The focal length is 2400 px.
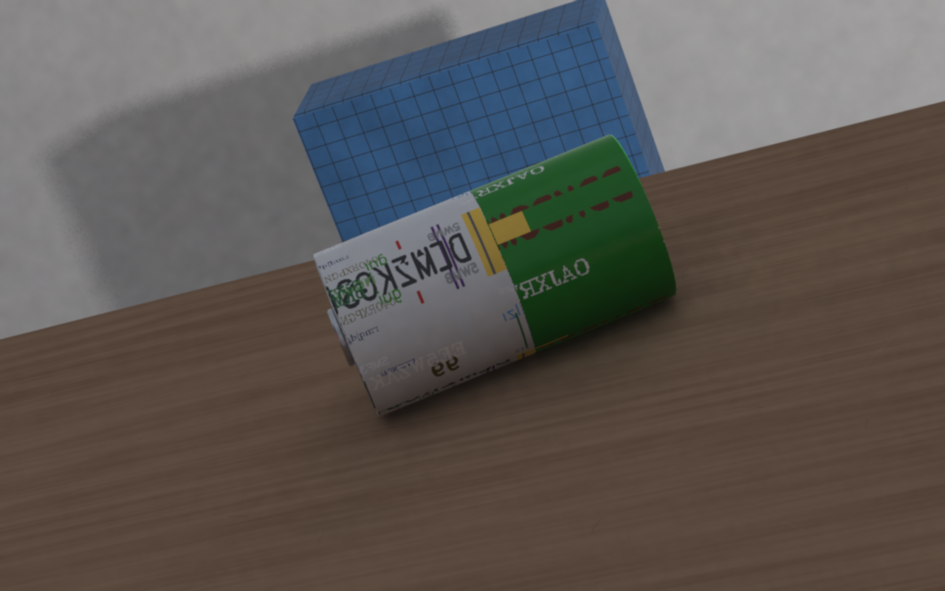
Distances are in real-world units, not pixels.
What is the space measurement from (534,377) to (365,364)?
3.2cm

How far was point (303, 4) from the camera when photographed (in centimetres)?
325.2

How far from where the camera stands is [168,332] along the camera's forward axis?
54.2 cm

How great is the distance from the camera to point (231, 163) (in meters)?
3.388

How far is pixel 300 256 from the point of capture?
3426 millimetres

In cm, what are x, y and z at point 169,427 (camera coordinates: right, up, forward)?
(-6.2, -2.7, 48.8)

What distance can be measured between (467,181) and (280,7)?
862mm

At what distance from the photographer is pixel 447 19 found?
10.531ft

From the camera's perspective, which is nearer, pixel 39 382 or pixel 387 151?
pixel 39 382

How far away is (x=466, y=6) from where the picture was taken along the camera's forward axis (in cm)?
319.5

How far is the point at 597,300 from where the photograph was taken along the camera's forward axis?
1.450 ft

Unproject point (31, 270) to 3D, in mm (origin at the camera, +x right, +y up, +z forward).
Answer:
(-653, 38, 3550)

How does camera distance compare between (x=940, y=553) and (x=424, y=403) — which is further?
(x=424, y=403)

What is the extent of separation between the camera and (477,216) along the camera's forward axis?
0.441 metres

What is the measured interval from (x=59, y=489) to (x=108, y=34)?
292.8 cm

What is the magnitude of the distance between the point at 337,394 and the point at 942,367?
0.132m

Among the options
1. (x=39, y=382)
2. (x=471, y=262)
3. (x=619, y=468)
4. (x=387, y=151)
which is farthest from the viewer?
(x=387, y=151)
